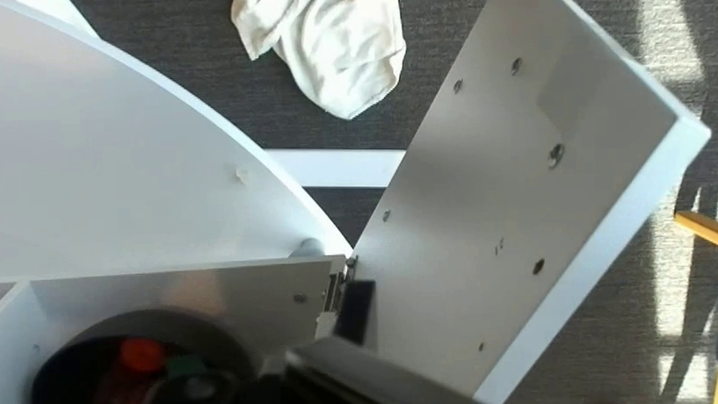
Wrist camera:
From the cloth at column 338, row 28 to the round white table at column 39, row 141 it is 82 cm.
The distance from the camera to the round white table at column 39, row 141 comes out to 58 cm.
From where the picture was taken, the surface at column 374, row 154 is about 146 cm away.
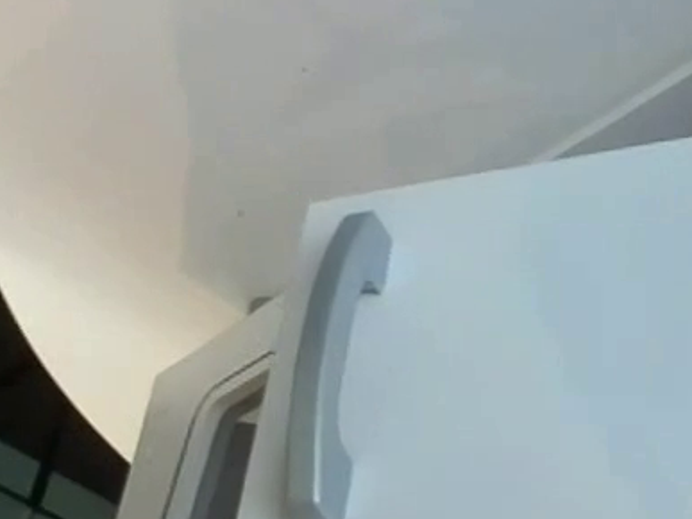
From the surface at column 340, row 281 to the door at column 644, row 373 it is 12 cm.
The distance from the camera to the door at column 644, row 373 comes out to 41 cm.
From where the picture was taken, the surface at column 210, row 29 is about 70 cm away.
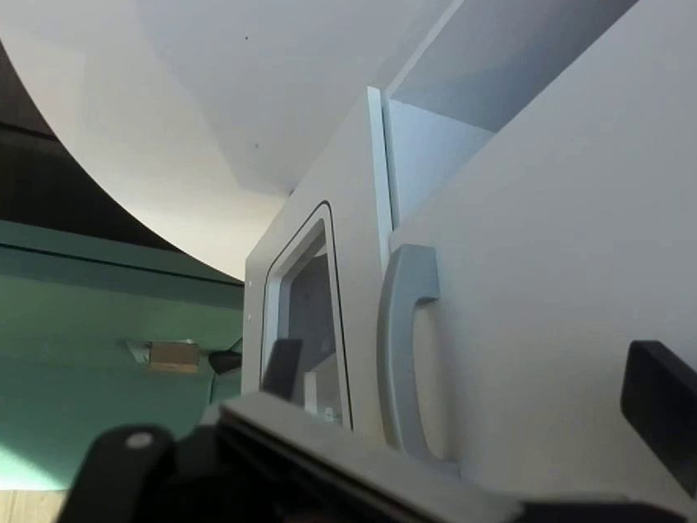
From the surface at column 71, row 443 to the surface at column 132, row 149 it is 154 cm.
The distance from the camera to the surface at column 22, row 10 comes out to 41 cm.
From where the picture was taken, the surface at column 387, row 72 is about 47 cm away.
